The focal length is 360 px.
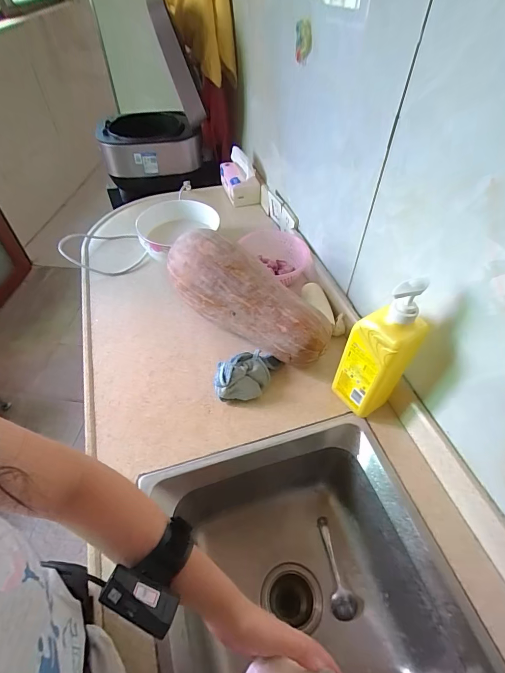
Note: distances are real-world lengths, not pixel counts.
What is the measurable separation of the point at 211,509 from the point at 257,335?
339 millimetres

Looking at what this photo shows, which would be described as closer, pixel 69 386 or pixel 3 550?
pixel 3 550

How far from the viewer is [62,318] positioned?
178.6 centimetres

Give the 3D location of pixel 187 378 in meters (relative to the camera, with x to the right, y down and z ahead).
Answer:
(-0.124, 0.081, 0.683)

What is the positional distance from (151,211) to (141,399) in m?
0.59

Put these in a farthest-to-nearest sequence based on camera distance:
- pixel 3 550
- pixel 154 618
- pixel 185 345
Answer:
pixel 185 345 → pixel 154 618 → pixel 3 550

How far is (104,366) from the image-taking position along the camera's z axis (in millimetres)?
704

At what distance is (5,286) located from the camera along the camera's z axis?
80.29 inches

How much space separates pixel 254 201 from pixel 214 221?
0.746 ft

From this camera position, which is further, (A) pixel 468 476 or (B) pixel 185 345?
(B) pixel 185 345

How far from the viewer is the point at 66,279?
1889 mm

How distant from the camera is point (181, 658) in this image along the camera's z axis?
0.44 metres

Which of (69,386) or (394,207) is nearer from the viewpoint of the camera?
(394,207)

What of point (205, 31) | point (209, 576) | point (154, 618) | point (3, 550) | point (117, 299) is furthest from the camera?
point (205, 31)

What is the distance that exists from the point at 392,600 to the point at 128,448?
0.52m

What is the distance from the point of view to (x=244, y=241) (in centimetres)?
87.6

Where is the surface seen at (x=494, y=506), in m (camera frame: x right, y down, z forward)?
(0.330, 0.231, 0.486)

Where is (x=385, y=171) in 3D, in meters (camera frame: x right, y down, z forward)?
(0.210, -0.260, 0.561)

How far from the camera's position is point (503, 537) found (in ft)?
1.53

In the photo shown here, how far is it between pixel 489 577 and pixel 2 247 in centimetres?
233.2

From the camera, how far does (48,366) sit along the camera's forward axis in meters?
1.75

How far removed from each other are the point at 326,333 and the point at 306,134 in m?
0.66

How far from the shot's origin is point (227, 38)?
40.49 inches
